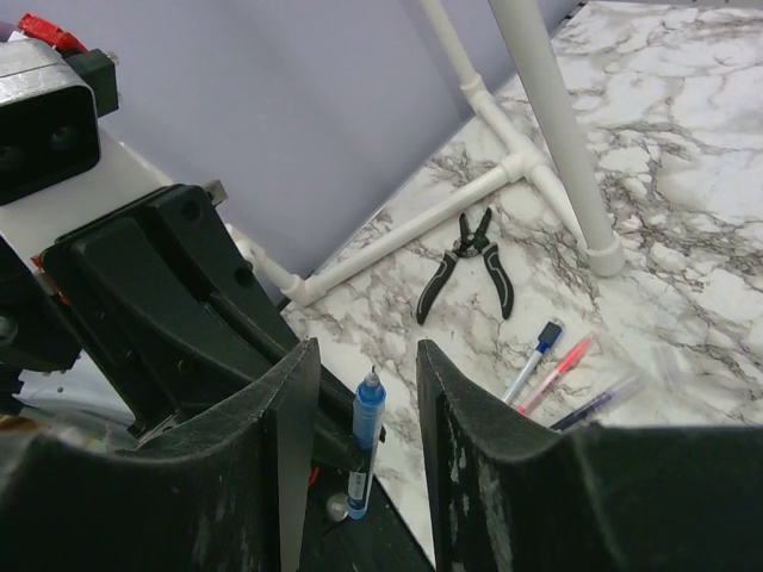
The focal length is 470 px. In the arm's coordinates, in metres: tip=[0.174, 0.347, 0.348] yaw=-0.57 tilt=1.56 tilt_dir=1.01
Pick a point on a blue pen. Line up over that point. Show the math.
Blue pen: pixel (370, 396)
Spot straight below the gripper: (587, 538)
Error right in the image ≈ 0.000 m
Error up in the image ≈ -0.014 m, after correcting for the viewing angle (in raw pixels, the point is above the landing spot)
Image right, in the arm's axes = (cos(yaw), sin(yaw)) = (cos(-0.57), sin(-0.57)) = (0.842, -0.540)
Image up, in the arm's axes = (-sin(yaw), cos(yaw)) = (0.540, 0.842)
Move = error right × image right + error up × image up = 0.000 × (0.842, -0.540) + (-0.014) × (0.540, 0.842) = (-0.008, -0.012) m
New position = tip + move = (0.174, 0.347) + (-0.008, -0.012) = (0.166, 0.335) m
Distance to move = √((-0.008)² + (-0.012)²) = 0.014 m
Lined up before the move (within 0.02 m)? 0.014 < 0.02, so yes
